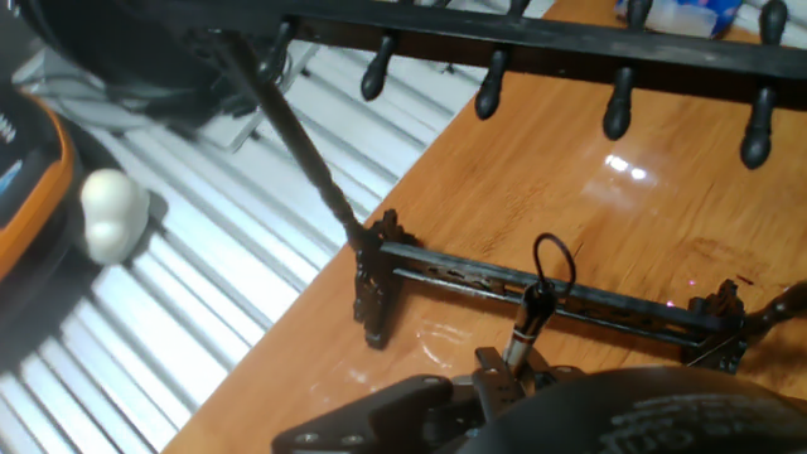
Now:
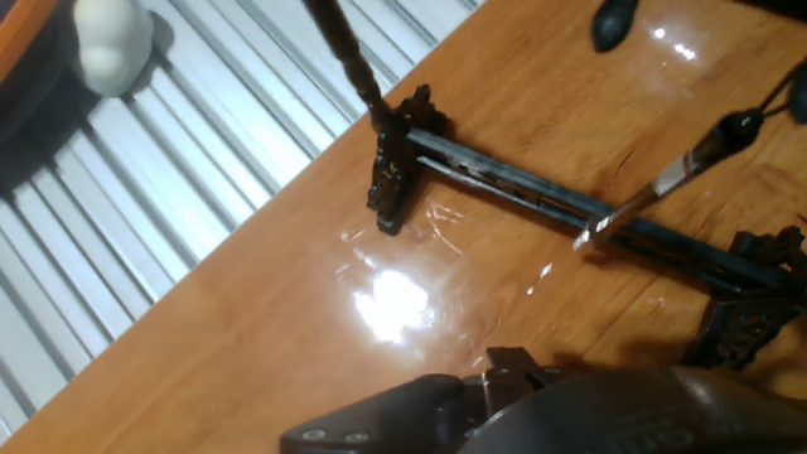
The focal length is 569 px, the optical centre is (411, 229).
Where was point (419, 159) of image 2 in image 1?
[395, 271]
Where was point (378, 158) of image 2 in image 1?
[359, 273]
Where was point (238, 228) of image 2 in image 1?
[237, 366]
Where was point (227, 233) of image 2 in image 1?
[226, 373]
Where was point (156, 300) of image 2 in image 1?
[160, 450]
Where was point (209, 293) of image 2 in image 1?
[212, 434]
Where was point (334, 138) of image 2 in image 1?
[319, 270]
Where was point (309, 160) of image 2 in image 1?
[298, 294]
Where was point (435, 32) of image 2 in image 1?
[396, 170]
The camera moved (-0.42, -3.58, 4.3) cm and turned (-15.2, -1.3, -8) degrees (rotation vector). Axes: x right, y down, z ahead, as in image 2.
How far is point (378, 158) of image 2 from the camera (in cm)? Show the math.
Match in image 1: (359, 273)
Lens distortion: small
With the camera's turn undone = (359, 273) rotated by (15.2, 1.3, 8) degrees = (376, 114)
Disparity in y = 114 - 158 = -44 px
Pixels from centre = 114 - 229 = -115 px
Depth = (focal length * move down - pixels from centre * move ahead) / disparity = (569 * (-3.58) - (-115) * 4.3) / (-44) = (-2037.02 - (-494.5)) / (-44) = -1542.52 / (-44) = 35.1 cm
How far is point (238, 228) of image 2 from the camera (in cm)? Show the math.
Match in image 1: (237, 366)
Lens distortion: small
With the camera's turn undone = (237, 366) rotated by (15.2, 1.3, 8) degrees = (248, 189)
Disparity in y = 189 - 228 = -39 px
Pixels from centre = 189 - 229 = -40 px
Depth = (focal length * move down - pixels from centre * move ahead) / disparity = (569 * (-3.58) - (-40) * 4.3) / (-39) = (-2037.02 - (-172)) / (-39) = -1865.02 / (-39) = 47.8 cm
